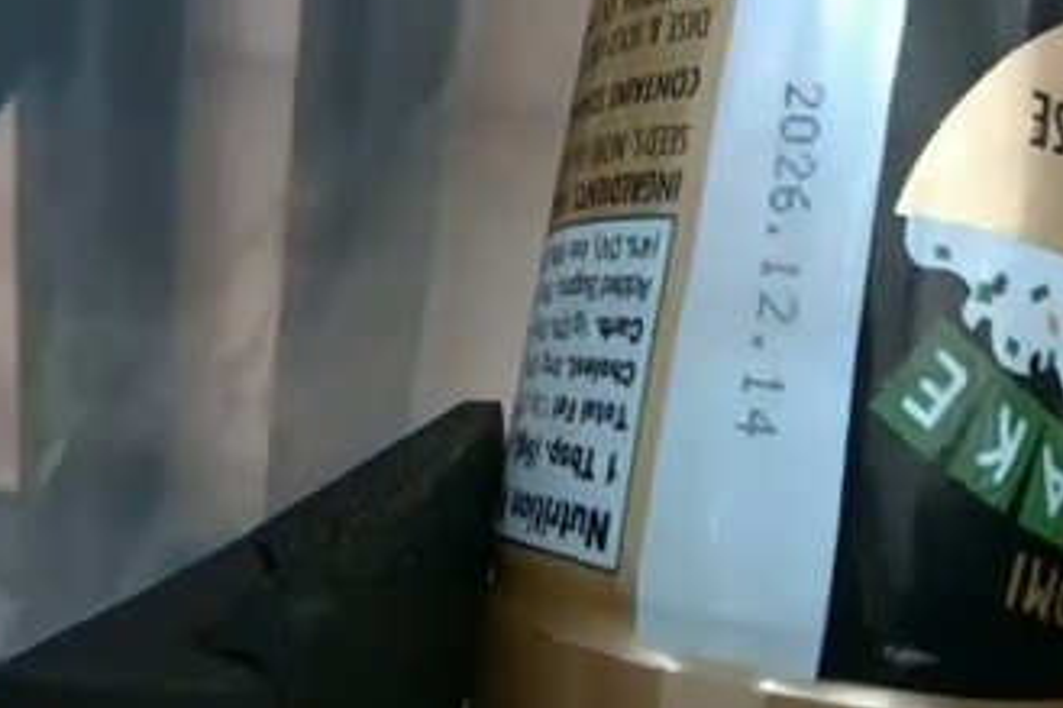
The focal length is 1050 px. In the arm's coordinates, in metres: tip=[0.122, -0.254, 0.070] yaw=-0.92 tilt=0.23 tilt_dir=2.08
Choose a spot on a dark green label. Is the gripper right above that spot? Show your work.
Dark green label: pixel (1006, 447)
Going straight down, the gripper lands at: (787, 438)
Error right in the image ≈ 0.020 m
Error up in the image ≈ 0.015 m
Image right, in the arm's axes = (cos(yaw), sin(yaw)) = (cos(-0.92), sin(-0.92)) = (0.606, -0.796)
Image up, in the arm's axes = (-sin(yaw), cos(yaw)) = (0.796, 0.606)
Move = error right · image right + error up · image up = 0.020 · (0.606, -0.796) + 0.015 · (0.796, 0.606) = (0.024, -0.007) m
New position = tip + move = (0.122, -0.254) + (0.024, -0.007) = (0.146, -0.261) m
Length of the move = √(0.024² + (-0.007)²) = 0.025 m
Lined up (within 0.02 m)? 0.025 ≥ 0.02, so no
